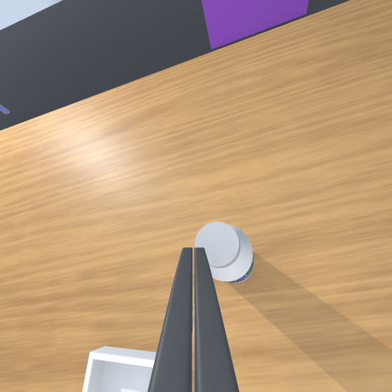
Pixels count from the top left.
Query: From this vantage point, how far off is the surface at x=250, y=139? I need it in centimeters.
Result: 30.5 centimeters.
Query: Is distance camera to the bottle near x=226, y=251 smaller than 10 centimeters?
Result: No.
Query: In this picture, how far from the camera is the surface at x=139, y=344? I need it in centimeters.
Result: 23.7 centimeters.
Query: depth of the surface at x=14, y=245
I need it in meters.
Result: 0.345 meters.
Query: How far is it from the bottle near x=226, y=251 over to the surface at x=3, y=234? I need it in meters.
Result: 0.419 meters.
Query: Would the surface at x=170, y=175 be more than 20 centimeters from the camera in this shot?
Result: Yes.
